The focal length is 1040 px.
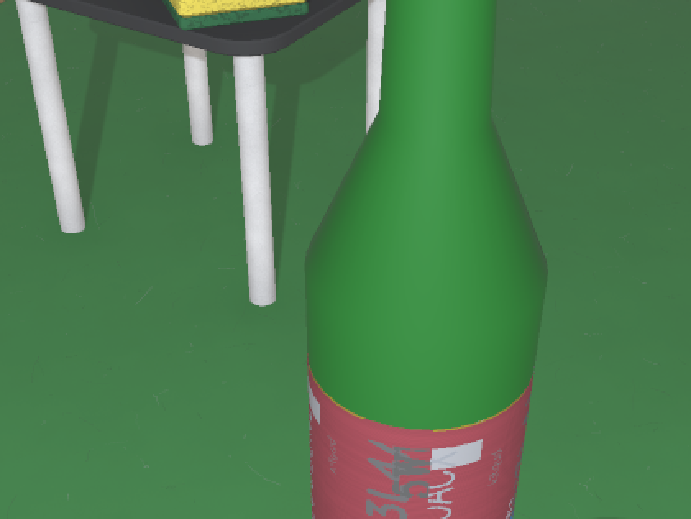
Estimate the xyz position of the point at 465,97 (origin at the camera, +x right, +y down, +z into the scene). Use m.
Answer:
(0.032, -0.043, 0.277)

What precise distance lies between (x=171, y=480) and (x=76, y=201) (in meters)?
0.232

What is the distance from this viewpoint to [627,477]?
19.60 inches

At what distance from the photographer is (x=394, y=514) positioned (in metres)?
0.338

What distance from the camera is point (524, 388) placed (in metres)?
0.328

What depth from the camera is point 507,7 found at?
98.9 centimetres

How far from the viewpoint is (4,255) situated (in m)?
0.652

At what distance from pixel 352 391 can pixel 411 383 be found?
2.1 centimetres

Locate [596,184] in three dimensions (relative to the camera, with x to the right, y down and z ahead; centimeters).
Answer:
(17.6, -5.2, 72.4)

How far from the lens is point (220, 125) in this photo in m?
0.791

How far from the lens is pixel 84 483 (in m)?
0.498

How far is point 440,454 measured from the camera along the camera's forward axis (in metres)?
0.321
